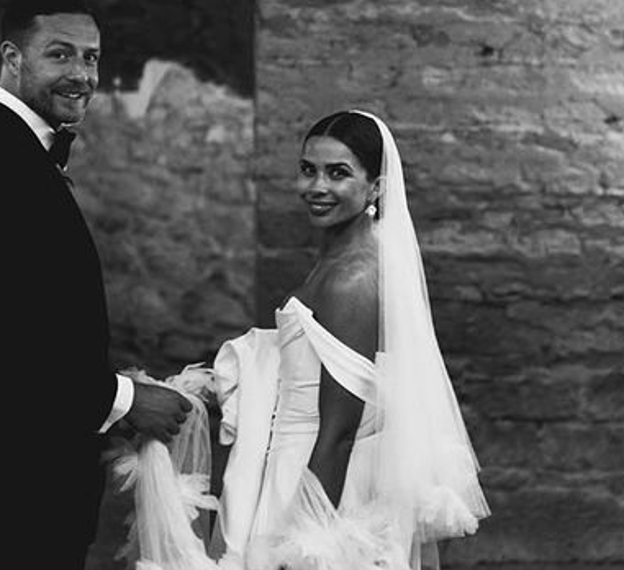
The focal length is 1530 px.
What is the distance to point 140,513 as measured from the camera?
327cm

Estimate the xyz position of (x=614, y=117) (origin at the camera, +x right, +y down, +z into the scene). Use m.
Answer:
(0.98, -0.55, 5.04)

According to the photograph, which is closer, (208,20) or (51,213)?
(51,213)

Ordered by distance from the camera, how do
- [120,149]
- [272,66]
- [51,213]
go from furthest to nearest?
1. [120,149]
2. [272,66]
3. [51,213]

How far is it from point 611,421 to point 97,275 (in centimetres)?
281

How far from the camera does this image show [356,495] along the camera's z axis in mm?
3142

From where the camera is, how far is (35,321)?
10.4ft

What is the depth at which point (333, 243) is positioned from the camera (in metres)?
3.21

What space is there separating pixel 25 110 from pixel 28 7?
0.73 feet

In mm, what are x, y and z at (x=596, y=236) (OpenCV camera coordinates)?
(970, -167, 5308)

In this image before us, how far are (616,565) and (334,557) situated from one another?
9.52 ft

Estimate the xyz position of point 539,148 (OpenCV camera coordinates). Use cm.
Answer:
(75, -45, 511)

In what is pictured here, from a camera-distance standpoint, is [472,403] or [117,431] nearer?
[117,431]

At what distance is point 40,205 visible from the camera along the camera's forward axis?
3.20 meters

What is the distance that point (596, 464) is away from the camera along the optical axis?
5618 millimetres

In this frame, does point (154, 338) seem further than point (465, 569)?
Yes

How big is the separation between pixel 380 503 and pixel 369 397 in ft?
0.71

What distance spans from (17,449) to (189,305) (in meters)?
3.93

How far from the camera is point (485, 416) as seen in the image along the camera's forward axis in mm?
5572

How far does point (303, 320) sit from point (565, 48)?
7.01 ft

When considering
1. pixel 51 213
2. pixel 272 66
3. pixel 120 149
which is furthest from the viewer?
pixel 120 149

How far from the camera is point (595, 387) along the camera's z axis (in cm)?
554

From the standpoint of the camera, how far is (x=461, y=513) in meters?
3.14
